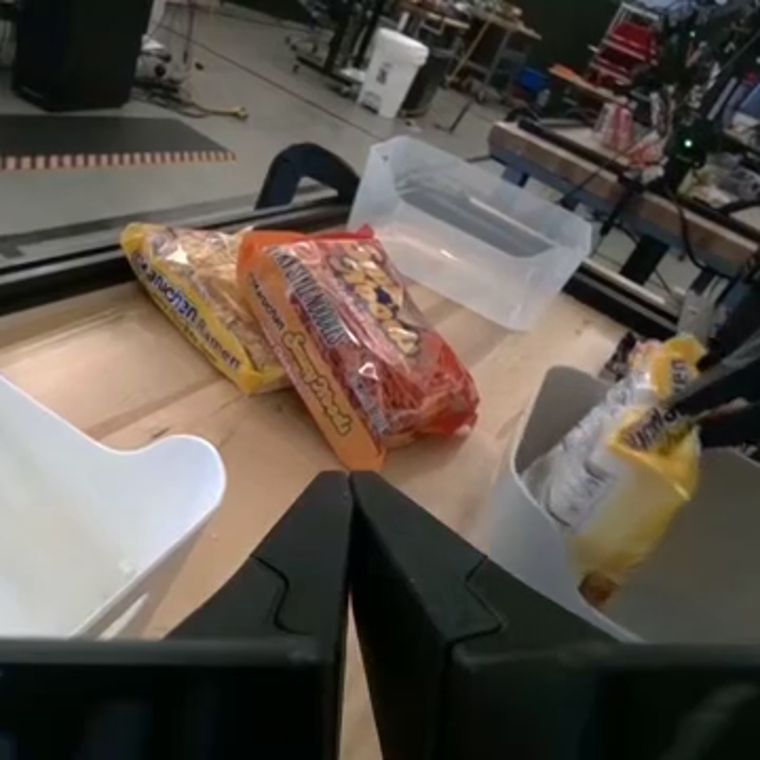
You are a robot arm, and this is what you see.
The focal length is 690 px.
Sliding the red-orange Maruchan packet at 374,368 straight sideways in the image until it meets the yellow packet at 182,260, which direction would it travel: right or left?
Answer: left
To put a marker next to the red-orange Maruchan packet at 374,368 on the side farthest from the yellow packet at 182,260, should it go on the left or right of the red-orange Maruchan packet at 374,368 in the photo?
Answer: right
